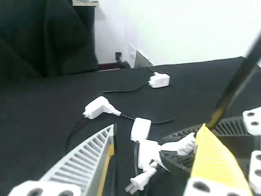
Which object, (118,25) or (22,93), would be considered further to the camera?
(118,25)

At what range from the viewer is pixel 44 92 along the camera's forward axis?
434mm

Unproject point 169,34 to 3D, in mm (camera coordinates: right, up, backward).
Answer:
(267, 376, -1152)

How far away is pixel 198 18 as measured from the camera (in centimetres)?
92.6

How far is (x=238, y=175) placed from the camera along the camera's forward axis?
8.1 centimetres

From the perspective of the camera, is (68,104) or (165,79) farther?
(165,79)

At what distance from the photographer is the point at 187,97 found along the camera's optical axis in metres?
0.473

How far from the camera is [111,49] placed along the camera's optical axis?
5.859 ft

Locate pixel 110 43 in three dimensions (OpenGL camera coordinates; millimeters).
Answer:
(-148, 486, -1756)

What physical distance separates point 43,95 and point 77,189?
39.4 centimetres

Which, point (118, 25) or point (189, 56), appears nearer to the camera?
point (189, 56)

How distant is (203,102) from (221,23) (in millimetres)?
535

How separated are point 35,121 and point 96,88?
15.7cm

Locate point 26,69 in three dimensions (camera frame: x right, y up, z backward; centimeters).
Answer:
(-25.9, 6.6, -48.7)

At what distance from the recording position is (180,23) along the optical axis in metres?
1.052

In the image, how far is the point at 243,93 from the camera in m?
0.511

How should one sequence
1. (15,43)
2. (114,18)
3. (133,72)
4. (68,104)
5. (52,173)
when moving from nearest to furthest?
(52,173)
(68,104)
(15,43)
(133,72)
(114,18)

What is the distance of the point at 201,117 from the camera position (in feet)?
1.372

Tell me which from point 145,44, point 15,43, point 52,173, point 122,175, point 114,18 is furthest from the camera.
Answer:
point 114,18

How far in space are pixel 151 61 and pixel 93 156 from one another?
4.402 ft

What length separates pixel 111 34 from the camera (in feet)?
5.603

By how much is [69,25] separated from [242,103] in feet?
1.609

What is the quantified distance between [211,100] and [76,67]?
376 mm
